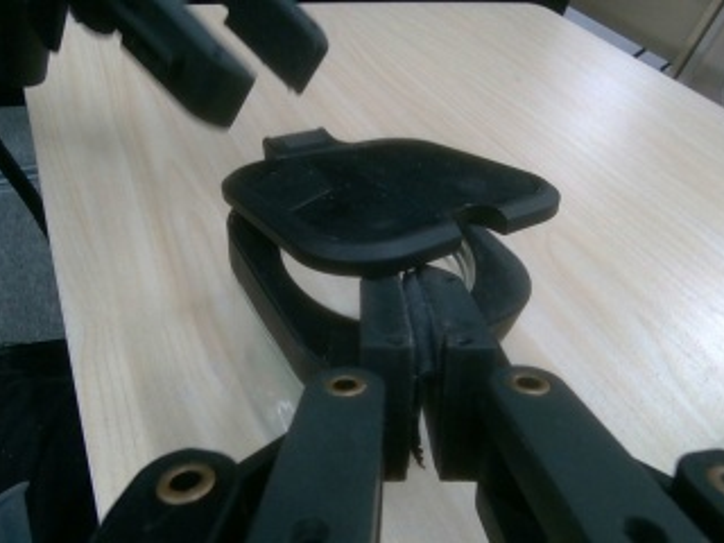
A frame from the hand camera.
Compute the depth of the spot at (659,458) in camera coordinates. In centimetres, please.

About 20.2 cm from the camera.

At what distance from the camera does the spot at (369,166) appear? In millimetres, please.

Estimated at 159 mm.

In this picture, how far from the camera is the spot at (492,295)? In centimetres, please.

The depth is 12.0 cm.

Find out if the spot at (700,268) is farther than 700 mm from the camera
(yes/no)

no

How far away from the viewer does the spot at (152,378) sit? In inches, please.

7.5 in, roughly.

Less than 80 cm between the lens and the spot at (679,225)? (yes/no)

yes

